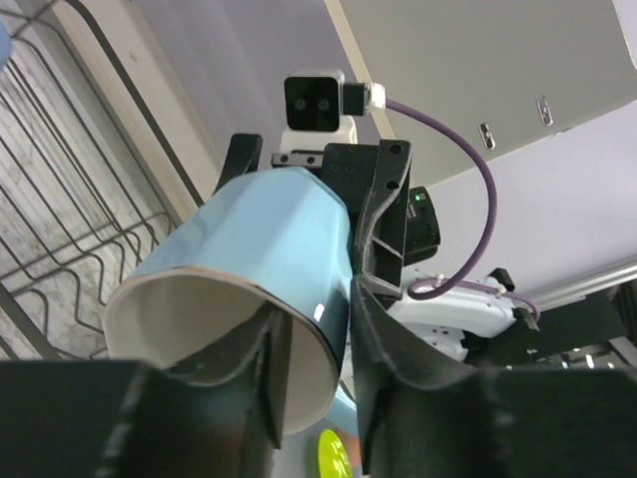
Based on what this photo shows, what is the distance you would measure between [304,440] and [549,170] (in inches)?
26.28

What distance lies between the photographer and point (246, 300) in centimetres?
16.4

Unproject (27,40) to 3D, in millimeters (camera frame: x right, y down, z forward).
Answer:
(-342, -233, 464)

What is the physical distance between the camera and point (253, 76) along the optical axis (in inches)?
26.90

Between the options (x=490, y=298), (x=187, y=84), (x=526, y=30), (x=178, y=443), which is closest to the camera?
(x=178, y=443)

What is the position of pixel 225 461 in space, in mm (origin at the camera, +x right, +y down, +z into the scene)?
(-15, 35, 62)

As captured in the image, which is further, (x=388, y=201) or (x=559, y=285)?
(x=559, y=285)

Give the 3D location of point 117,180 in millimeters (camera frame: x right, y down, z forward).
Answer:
(-263, -76, 516)

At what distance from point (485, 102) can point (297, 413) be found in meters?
0.520

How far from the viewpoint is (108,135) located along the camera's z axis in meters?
0.534

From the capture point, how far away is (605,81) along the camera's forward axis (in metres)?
0.501

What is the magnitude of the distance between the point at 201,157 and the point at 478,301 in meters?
0.455

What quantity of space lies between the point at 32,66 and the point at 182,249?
18.92 inches

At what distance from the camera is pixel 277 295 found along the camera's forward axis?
0.383 feet

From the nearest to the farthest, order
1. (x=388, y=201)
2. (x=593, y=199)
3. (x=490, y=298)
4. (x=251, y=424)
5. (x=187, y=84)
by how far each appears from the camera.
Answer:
(x=251, y=424), (x=388, y=201), (x=490, y=298), (x=187, y=84), (x=593, y=199)

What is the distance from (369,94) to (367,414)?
0.260 metres

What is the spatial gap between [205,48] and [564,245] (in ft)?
2.498

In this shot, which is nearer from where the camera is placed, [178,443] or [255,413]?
[178,443]

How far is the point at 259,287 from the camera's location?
0.115 m

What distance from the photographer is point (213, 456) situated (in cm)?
5.7

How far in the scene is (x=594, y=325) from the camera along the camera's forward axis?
781 mm

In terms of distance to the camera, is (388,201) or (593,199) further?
(593,199)

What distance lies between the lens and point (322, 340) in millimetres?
121
